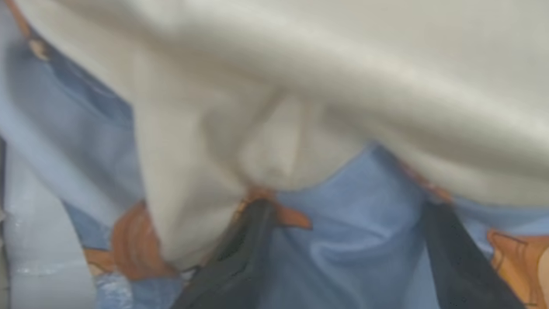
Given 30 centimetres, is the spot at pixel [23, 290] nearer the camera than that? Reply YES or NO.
YES

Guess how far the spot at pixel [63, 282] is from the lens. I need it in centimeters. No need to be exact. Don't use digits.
Sixteen centimetres

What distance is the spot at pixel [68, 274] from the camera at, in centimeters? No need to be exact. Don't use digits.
Sixteen centimetres

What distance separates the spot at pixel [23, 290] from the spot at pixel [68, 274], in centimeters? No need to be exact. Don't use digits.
Two centimetres

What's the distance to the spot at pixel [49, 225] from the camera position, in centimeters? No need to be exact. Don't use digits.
Seventeen centimetres

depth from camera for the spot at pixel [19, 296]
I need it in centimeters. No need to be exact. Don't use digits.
Sixteen centimetres

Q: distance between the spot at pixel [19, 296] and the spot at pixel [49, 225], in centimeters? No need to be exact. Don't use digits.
Three centimetres

